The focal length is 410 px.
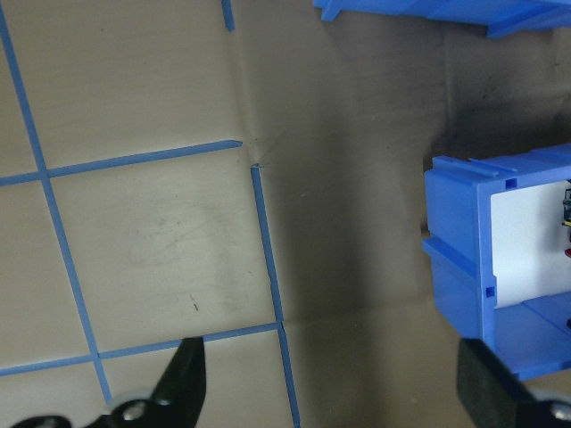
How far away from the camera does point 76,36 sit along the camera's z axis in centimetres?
45.9

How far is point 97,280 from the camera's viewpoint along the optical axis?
519 millimetres

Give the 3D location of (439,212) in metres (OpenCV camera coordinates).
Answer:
(0.168, -0.002, 0.462)

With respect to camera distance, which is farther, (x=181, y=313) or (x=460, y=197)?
(x=181, y=313)

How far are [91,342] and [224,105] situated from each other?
35.0cm

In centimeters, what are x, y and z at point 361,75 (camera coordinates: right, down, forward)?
(8.5, -16.4, 48.6)

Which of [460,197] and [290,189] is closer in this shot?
[460,197]

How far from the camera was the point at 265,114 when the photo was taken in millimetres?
489

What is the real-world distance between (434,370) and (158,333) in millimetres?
379

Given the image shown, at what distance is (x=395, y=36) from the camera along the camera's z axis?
47.9 cm

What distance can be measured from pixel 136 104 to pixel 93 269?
0.211 metres

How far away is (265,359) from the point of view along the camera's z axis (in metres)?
0.555

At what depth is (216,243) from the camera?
1.700ft

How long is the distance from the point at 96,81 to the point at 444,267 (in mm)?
447

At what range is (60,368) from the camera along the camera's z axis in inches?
21.28

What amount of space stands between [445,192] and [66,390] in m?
0.540

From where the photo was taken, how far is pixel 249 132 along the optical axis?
1.615ft

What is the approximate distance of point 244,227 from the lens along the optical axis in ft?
1.693

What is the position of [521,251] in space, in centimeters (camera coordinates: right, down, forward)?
(30.0, 4.9, 53.3)

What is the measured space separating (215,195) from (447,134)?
29.4cm
